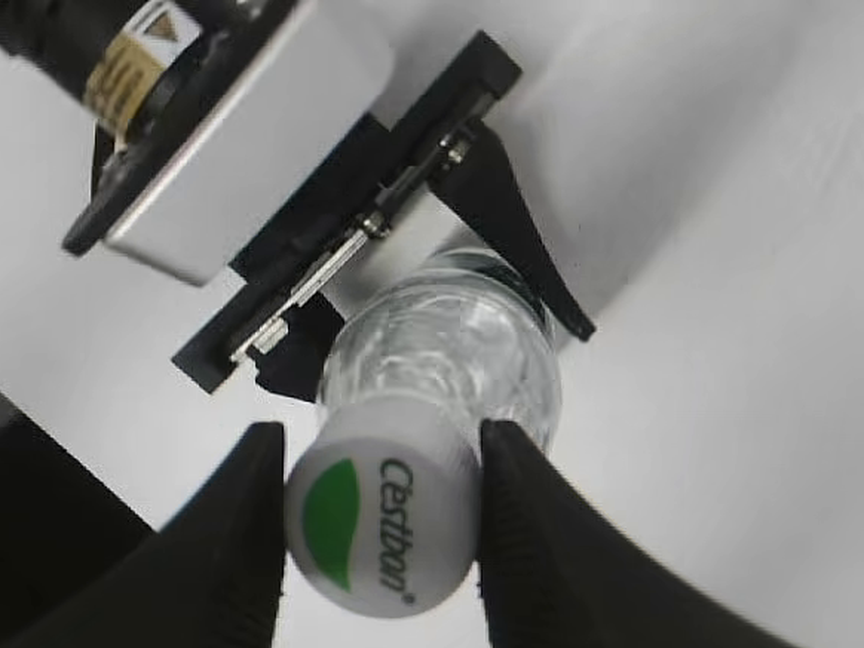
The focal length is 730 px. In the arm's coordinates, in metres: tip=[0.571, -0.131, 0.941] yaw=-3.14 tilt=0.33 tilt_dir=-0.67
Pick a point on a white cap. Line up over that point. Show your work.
White cap: at (382, 533)
Going straight down, the gripper lands at: (385, 481)
Offset right in the picture ≈ 0.003 m
Offset up in the picture ≈ 0.000 m
Picture right, in the arm's axes = (cos(yaw), sin(yaw)) = (cos(-3.14), sin(-3.14)) = (-1.000, -0.002)
Picture up, in the arm's axes = (-sin(yaw), cos(yaw)) = (0.002, -1.000)
Move = offset right · picture right + offset up · picture up = 0.003 · (-1.000, -0.002) + 0.000 · (0.002, -1.000) = (-0.003, 0.000) m
Goal = tip + move = (0.571, -0.131) + (-0.003, 0.000) = (0.568, -0.131) m
Length of the move = √((-0.003)² + 0.000²) = 0.003 m
Lined up already (within 0.02 m)? 0.003 < 0.02, so yes
